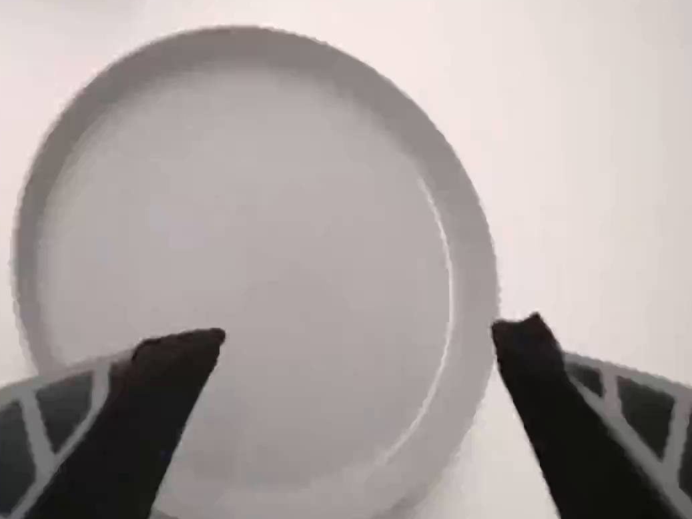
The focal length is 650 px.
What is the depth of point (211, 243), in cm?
23.8
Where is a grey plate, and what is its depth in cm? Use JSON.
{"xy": [241, 181], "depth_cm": 25.3}
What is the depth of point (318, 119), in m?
0.281
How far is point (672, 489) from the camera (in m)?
0.073
